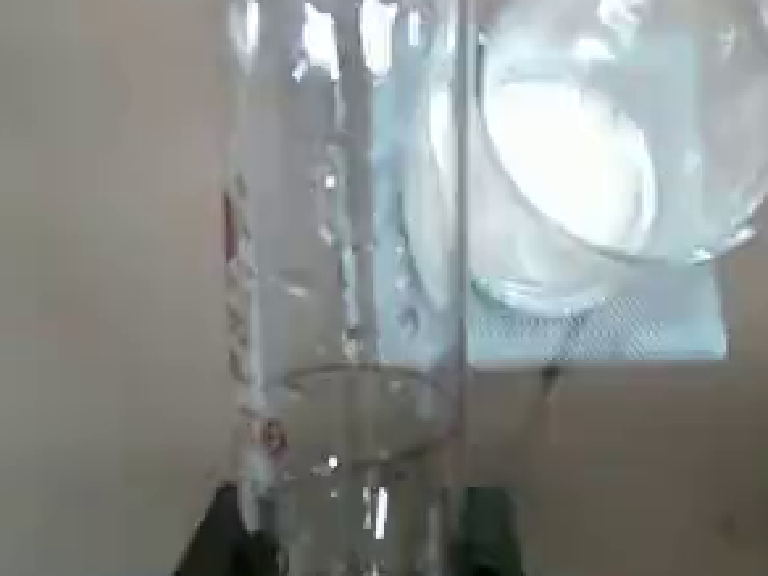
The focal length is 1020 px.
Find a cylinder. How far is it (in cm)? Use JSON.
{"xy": [348, 22], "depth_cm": 11.2}
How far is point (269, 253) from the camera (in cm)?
11.6
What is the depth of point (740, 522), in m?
0.49
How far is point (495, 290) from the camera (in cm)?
37.1
